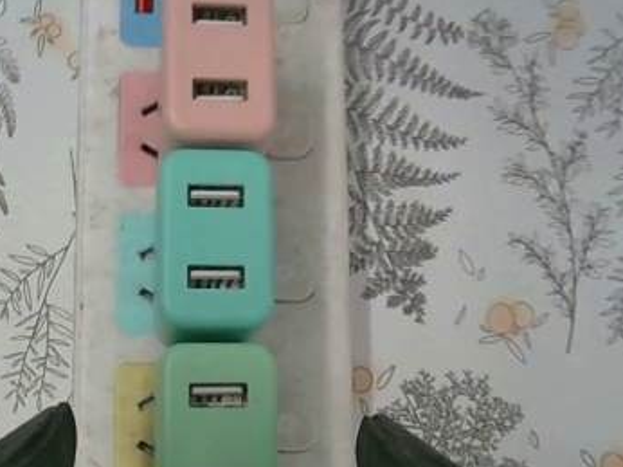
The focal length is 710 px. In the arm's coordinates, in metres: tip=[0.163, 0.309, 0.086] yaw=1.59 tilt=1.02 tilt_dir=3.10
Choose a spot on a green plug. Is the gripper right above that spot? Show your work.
Green plug: pixel (216, 437)
Going straight down, the gripper lands at: (215, 427)
Offset right in the picture ≈ 0.001 m
Offset up in the picture ≈ -0.002 m
Picture right, in the arm's axes = (cos(yaw), sin(yaw)) = (cos(1.59), sin(1.59)) = (-0.019, 1.000)
Picture up, in the arm's axes = (-sin(yaw), cos(yaw)) = (-1.000, -0.019)
Move = offset right · picture right + offset up · picture up = 0.001 · (-0.019, 1.000) + (-0.002) · (-1.000, -0.019) = (0.002, 0.001) m
Goal = tip + move = (0.163, 0.309) + (0.002, 0.001) = (0.165, 0.310) m
Length of the move = √(0.002² + 0.001²) = 0.002 m
Lined up (within 0.02 m)? 0.002 < 0.02, so yes
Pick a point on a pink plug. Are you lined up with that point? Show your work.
Pink plug: pixel (218, 54)
Going straight down, the gripper lands at: (215, 427)
Offset right in the picture ≈ 0.001 m
Offset up in the picture ≈ 0.083 m
Picture right, in the arm's axes = (cos(yaw), sin(yaw)) = (cos(1.59), sin(1.59)) = (-0.019, 1.000)
Picture up, in the arm's axes = (-sin(yaw), cos(yaw)) = (-1.000, -0.019)
Move = offset right · picture right + offset up · picture up = 0.001 · (-0.019, 1.000) + 0.083 · (-1.000, -0.019) = (-0.083, -0.001) m
Goal = tip + move = (0.163, 0.309) + (-0.083, -0.001) = (0.080, 0.308) m
Length of the move = √((-0.083)² + (-0.001)²) = 0.083 m
Lined up (within 0.02 m)? 0.083 ≥ 0.02, so no
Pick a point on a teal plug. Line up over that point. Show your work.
Teal plug: pixel (216, 246)
Going straight down, the gripper lands at: (215, 427)
Offset right in the picture ≈ 0.001 m
Offset up in the picture ≈ 0.039 m
Picture right, in the arm's axes = (cos(yaw), sin(yaw)) = (cos(1.59), sin(1.59)) = (-0.019, 1.000)
Picture up, in the arm's axes = (-sin(yaw), cos(yaw)) = (-1.000, -0.019)
Move = offset right · picture right + offset up · picture up = 0.001 · (-0.019, 1.000) + 0.039 · (-1.000, -0.019) = (-0.039, 0.000) m
Goal = tip + move = (0.163, 0.309) + (-0.039, 0.000) = (0.124, 0.309) m
Length of the move = √((-0.039)² + 0.000²) = 0.039 m
Lined up before the move (within 0.02 m)? 0.039 ≥ 0.02, so no
